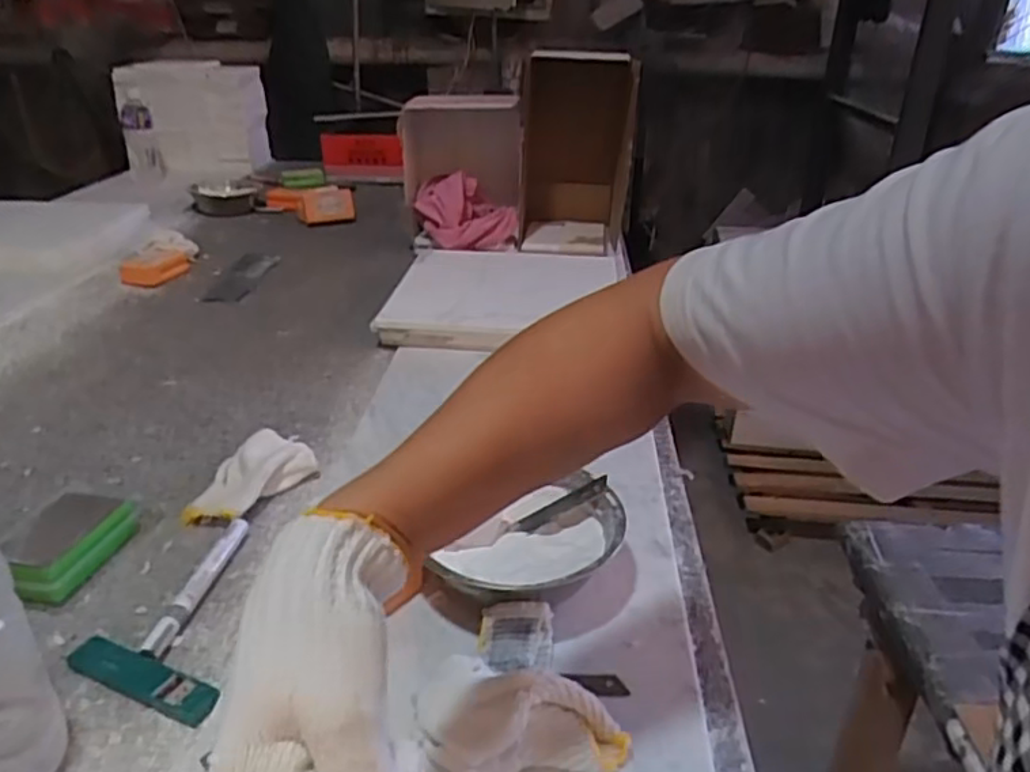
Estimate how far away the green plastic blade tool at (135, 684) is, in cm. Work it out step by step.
Opposite edges: (77, 646), (212, 711)
True span across the view ≈ 9.7 cm
Span in pixels = √((212 − 77)² + (711 − 646)²) = 150 px
Focal length ≈ 760 px
Distance from the camera = focal length × true span / span in pixels = 760 × 9.7 / 150 = 49.1 cm
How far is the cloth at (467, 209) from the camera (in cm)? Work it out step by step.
Opposite edges: (413, 209), (517, 209)
True span across the view ≈ 17.7 cm
Span in pixels = 517 − 413 = 104 px
Distance from the camera = focal length × true span / span in pixels = 760 × 17.7 / 104 = 129.3 cm
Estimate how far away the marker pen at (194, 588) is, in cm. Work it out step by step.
Opposite edges: (246, 520), (149, 655)
True span across the view ≈ 12.4 cm
Span in pixels = √((246 − 149)² + (655 − 520)²) = 166 px
Distance from the camera = focal length × true span / span in pixels = 760 × 12.4 / 166 = 56.8 cm
